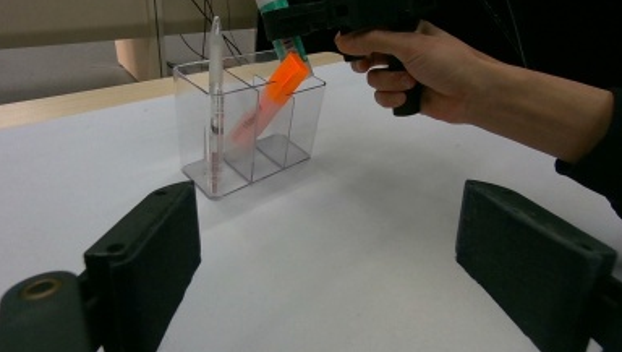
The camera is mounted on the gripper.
Please tell me the depth of pixel (29, 208) as seen from the camera. Give it in cm. 27.0 cm.
which one is more distant the organizer located at (282, 133) or the white pen located at (216, 103) The organizer.
What's the difference between how far pixel (217, 10) is and how far pixel (588, 109) is from the camera (cm)? 142.0 cm.
